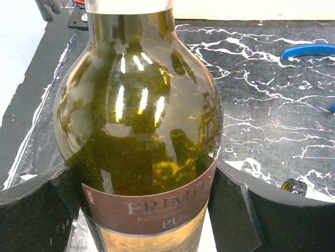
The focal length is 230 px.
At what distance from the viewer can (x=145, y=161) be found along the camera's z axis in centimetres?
7.6

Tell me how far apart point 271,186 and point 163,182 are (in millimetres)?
44

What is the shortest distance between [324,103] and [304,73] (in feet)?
0.182

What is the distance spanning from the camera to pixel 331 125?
0.324m

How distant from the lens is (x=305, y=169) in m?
0.296

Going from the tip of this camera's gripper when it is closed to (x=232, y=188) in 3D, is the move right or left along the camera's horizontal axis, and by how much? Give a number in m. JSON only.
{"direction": "right", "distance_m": 0.042}

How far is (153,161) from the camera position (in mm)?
77

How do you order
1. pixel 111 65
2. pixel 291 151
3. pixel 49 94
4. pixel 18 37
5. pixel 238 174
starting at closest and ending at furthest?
1. pixel 111 65
2. pixel 238 174
3. pixel 291 151
4. pixel 49 94
5. pixel 18 37

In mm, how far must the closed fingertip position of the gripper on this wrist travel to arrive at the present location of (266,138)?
221

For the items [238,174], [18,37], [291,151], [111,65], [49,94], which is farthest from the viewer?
[18,37]

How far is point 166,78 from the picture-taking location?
0.247ft

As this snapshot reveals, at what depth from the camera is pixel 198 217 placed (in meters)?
0.110

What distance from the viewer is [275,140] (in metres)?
0.313

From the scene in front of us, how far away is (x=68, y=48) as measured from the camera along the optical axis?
388 millimetres

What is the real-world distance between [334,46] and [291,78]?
0.081 meters

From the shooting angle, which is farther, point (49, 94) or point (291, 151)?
point (49, 94)

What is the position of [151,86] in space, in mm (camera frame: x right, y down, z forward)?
(-5, -13, 74)

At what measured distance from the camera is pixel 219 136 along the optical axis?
0.314 feet

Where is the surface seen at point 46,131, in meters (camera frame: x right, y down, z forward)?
(-0.177, 0.008, 0.315)

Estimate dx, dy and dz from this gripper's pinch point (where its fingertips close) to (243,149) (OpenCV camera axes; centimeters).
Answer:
(11.3, 1.1, 15.8)

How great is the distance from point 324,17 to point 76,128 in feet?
1.595

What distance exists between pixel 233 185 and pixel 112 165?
0.169ft

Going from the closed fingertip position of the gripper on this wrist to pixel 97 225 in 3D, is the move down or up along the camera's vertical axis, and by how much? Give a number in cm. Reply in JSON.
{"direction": "down", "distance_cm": 2.5}

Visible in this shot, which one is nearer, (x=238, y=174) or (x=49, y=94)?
(x=238, y=174)

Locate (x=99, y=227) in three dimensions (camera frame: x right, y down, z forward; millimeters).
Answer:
(-31, 45, 99)

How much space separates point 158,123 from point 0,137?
0.335 m
